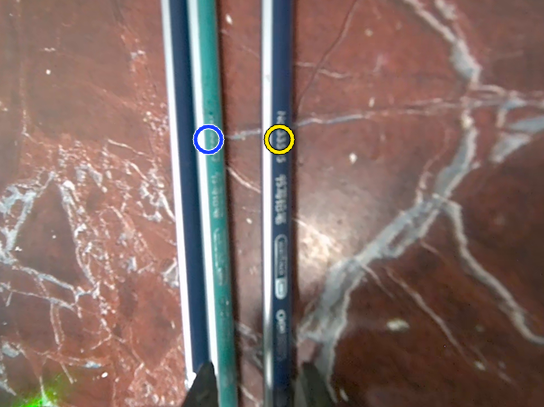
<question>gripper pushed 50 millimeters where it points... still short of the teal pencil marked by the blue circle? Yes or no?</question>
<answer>no</answer>
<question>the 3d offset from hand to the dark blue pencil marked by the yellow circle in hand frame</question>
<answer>5 millimeters to the right, 53 millimeters up, 22 millimeters forward</answer>
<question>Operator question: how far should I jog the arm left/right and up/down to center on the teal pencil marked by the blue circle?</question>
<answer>13 millimeters to the left, 50 millimeters up</answer>
